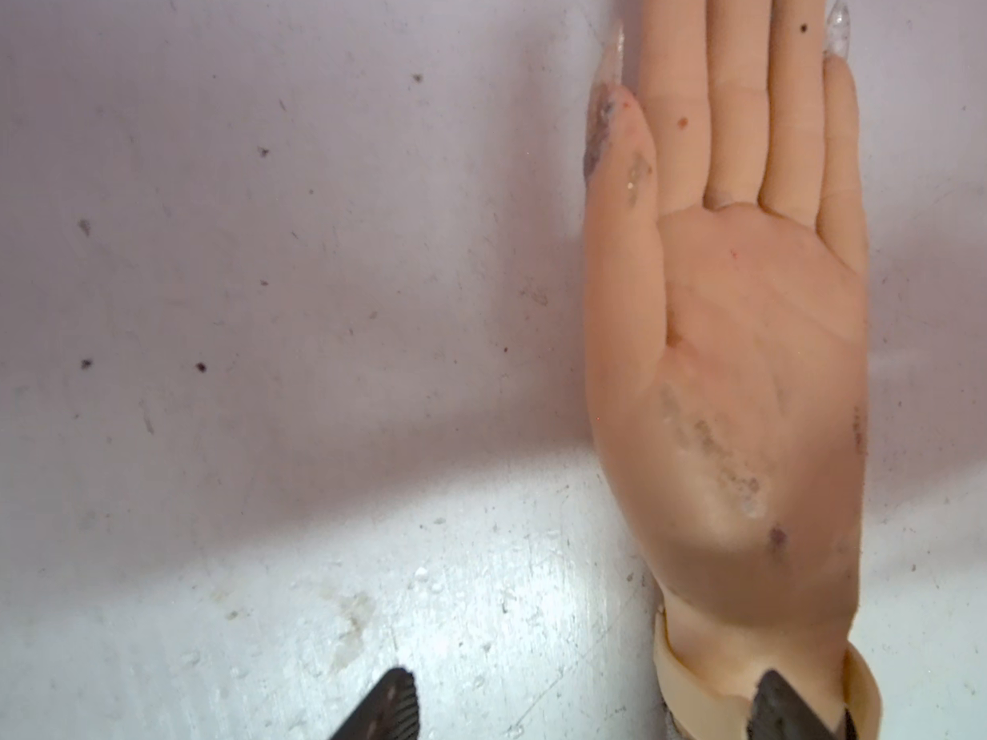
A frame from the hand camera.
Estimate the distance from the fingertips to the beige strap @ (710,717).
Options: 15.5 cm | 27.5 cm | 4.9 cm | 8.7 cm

4.9 cm

